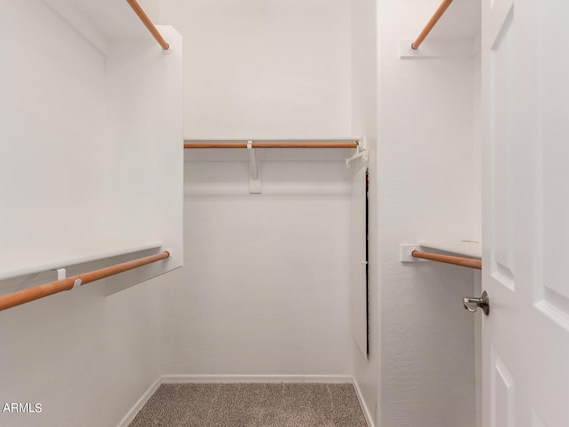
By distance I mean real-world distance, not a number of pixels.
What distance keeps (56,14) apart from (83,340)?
1.28m

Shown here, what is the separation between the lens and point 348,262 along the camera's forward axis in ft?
7.56

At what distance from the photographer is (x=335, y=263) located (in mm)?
2307

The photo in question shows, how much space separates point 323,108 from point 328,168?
41 centimetres

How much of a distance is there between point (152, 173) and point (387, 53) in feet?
4.08

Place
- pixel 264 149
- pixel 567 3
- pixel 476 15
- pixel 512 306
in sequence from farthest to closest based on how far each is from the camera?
pixel 264 149
pixel 476 15
pixel 512 306
pixel 567 3

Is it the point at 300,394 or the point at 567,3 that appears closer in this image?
the point at 567,3

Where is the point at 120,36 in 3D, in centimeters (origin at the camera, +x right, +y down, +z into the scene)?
(-72, -78, 152)

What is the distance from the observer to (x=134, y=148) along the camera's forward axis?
155 cm

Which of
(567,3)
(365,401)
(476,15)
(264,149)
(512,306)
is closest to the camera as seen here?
(567,3)

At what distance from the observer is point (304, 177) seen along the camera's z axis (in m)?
2.30

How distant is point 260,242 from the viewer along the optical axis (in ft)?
7.59

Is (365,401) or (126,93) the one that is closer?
(126,93)

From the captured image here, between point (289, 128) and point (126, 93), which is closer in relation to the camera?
point (126, 93)

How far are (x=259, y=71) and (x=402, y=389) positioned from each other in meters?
2.07

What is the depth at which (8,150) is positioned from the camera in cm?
107

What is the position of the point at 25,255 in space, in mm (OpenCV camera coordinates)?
(-774, 126, 1039)

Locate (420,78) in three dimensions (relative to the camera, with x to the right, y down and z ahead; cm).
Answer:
(66, -65, 164)

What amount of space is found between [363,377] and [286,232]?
100 centimetres

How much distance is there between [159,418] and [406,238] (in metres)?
1.65

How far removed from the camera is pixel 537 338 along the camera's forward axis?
556 mm

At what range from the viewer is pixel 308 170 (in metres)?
2.30

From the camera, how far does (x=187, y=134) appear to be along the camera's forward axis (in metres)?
2.30
